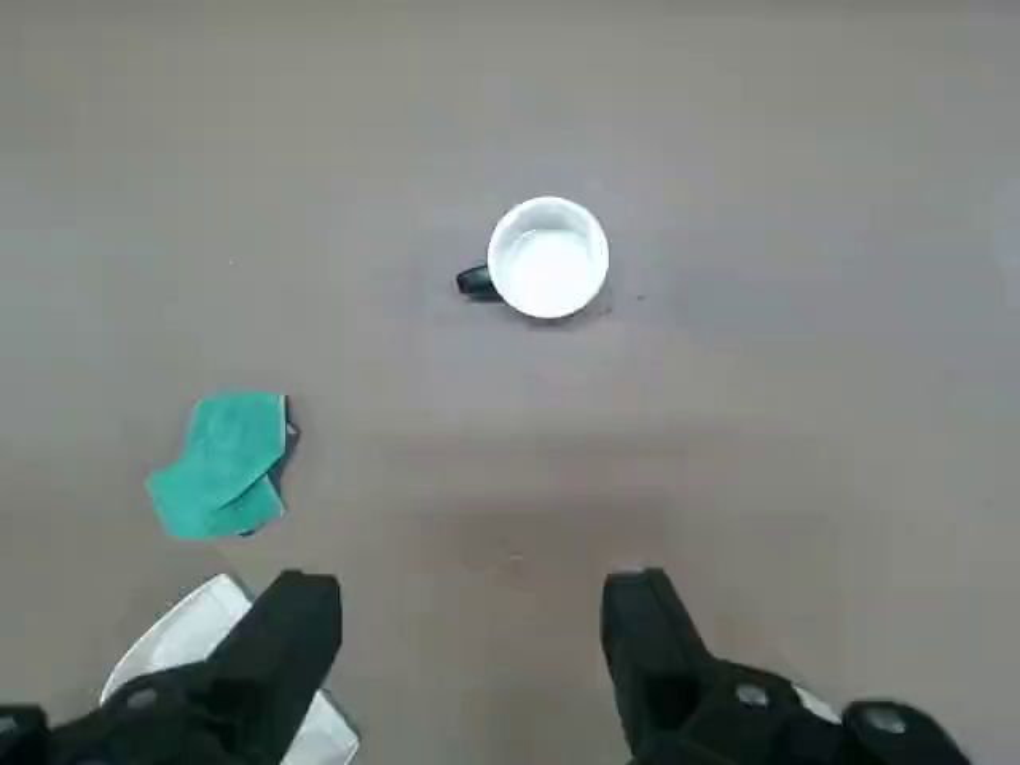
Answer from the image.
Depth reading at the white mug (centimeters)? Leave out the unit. 57.2
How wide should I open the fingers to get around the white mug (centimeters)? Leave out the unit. 9.5
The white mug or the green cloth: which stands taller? white mug
